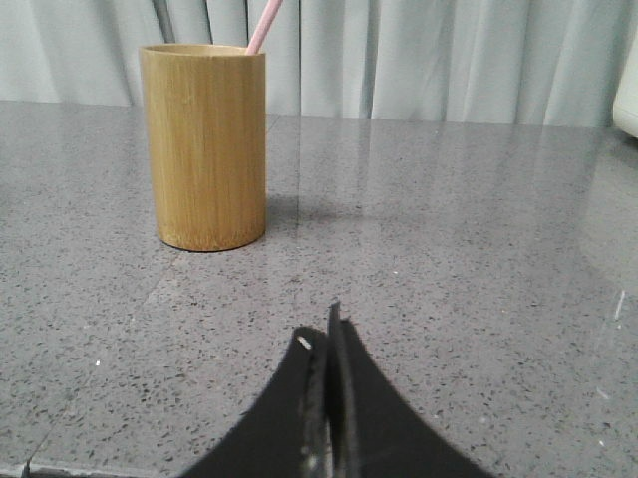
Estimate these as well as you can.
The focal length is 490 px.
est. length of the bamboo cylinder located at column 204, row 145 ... 14.8cm.
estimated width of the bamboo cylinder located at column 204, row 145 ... 7.7cm.
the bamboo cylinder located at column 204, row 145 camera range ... 31.3cm.
